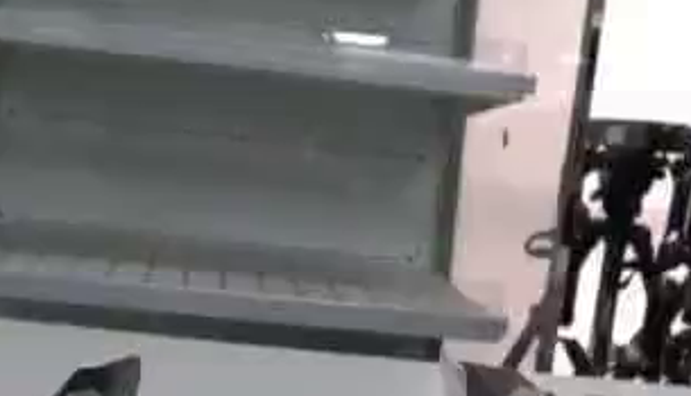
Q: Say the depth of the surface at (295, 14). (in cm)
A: 144.1 cm
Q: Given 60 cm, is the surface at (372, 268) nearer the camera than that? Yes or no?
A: no
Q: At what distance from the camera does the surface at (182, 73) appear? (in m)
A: 1.377 m
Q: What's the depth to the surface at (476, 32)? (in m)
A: 1.509 m
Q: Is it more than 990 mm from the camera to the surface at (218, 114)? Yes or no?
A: yes
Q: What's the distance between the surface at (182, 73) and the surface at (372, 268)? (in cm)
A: 50.6 cm
